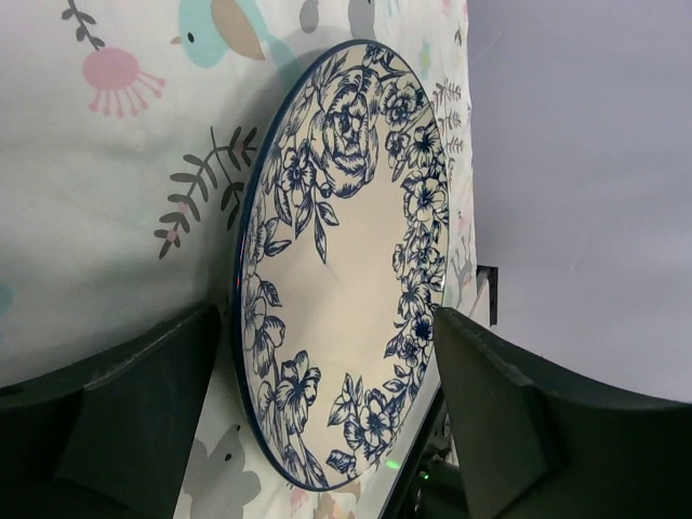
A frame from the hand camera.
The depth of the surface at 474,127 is 49 centimeters.
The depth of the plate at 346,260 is 22 centimeters.
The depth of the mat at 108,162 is 11 centimeters.
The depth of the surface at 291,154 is 17 centimeters.
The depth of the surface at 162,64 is 12 centimeters.
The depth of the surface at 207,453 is 15 centimeters.
